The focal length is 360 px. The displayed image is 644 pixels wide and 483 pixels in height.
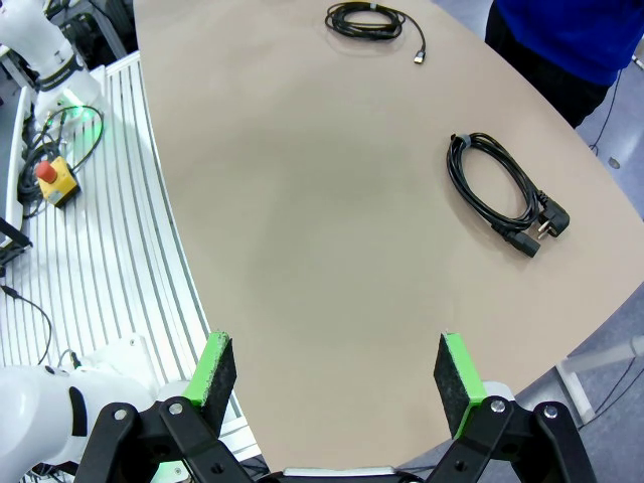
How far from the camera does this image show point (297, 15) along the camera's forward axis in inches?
23.77

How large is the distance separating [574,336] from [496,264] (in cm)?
13.2

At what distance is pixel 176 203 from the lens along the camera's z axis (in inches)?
17.46

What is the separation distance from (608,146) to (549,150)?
1.707 metres

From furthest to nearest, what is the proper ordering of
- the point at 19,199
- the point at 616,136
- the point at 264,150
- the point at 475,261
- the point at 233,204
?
the point at 616,136
the point at 19,199
the point at 264,150
the point at 233,204
the point at 475,261

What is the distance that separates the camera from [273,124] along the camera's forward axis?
0.486 metres

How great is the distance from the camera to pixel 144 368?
0.490 metres

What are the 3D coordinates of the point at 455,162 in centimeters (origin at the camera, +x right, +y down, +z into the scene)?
(16.3, -11.0, 42.0)

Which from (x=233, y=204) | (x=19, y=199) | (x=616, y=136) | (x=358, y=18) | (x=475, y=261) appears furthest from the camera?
(x=616, y=136)

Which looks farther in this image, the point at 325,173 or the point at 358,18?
the point at 358,18

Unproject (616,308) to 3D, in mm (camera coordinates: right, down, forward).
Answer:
(370, 73, 347)

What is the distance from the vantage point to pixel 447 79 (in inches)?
19.93

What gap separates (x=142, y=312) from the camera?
1.771 feet

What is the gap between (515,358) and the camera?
1.117 ft

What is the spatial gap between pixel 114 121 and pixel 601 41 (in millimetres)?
1058

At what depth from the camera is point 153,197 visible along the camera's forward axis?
2.064ft

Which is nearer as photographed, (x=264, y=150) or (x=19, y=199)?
(x=264, y=150)

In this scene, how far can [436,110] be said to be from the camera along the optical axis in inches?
18.89

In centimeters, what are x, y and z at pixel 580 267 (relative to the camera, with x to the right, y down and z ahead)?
(32.1, 2.0, 37.4)

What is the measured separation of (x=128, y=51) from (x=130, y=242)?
1889mm

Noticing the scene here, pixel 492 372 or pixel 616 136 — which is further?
pixel 616 136

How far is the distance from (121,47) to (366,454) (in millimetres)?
2186

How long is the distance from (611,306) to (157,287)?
67.1 cm
